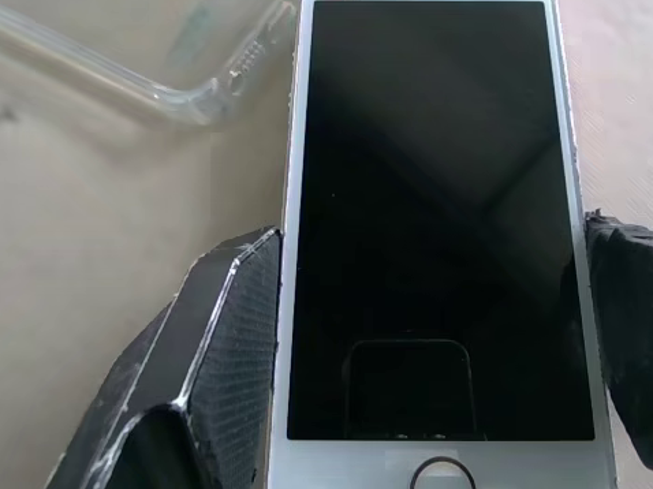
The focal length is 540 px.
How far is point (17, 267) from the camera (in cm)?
11.1
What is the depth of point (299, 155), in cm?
10.5
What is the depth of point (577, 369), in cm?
8.8
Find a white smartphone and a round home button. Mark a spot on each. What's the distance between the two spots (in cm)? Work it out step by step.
White smartphone: at (437, 385), depth ≈ 8.8 cm
Round home button: at (441, 485), depth ≈ 8.3 cm
Difference across the image ≈ 1.4 cm
Depth difference = 8.8 − 8.3 = 0.5 cm
Distance = √(difference across the image² + depth difference²) = √(1.4² + 0.5²) = 1.5 cm
